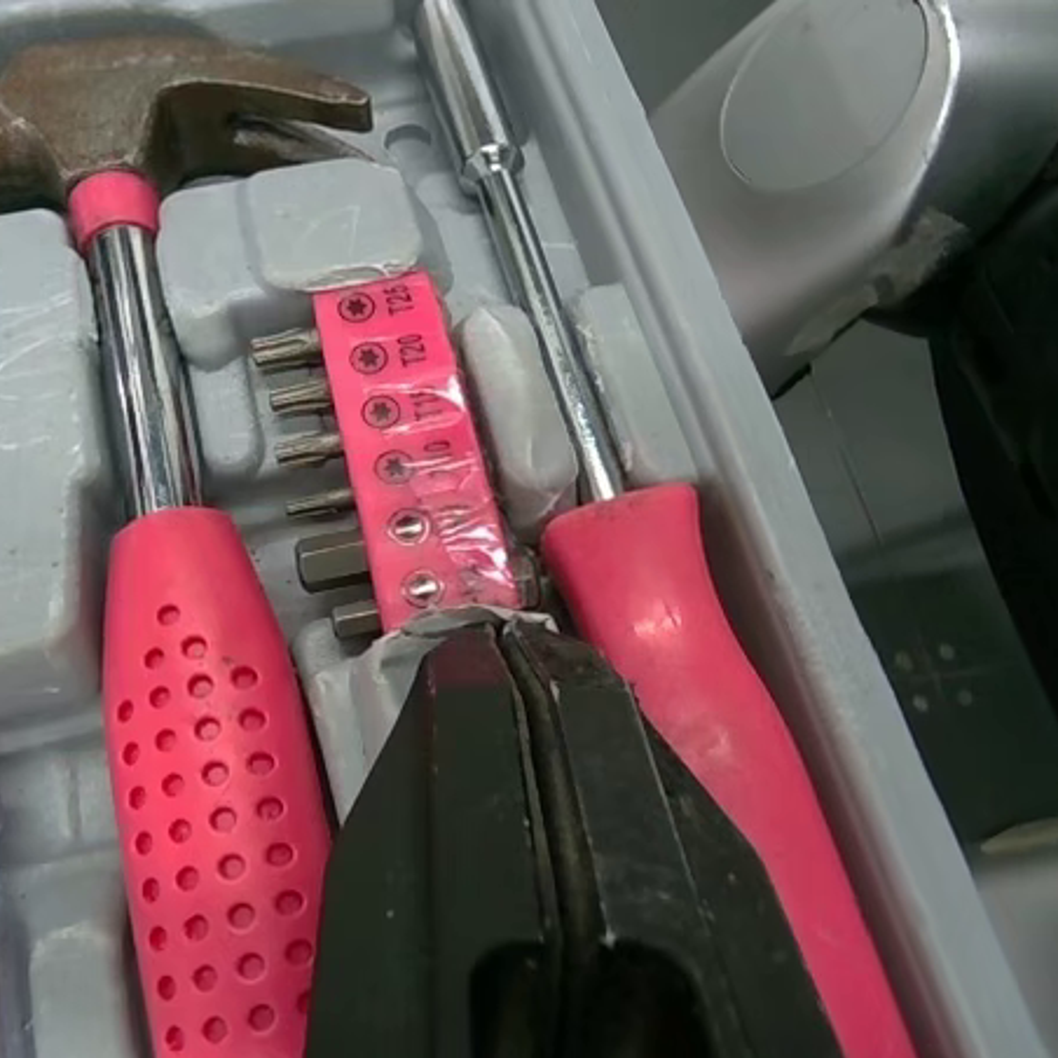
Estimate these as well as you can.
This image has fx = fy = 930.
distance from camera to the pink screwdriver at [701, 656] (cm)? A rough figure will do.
approximately 10 cm
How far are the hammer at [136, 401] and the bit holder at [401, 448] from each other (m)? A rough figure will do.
approximately 0.03 m
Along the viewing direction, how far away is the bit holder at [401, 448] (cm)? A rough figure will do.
approximately 11 cm
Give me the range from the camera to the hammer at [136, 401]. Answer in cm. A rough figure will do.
approximately 11 cm
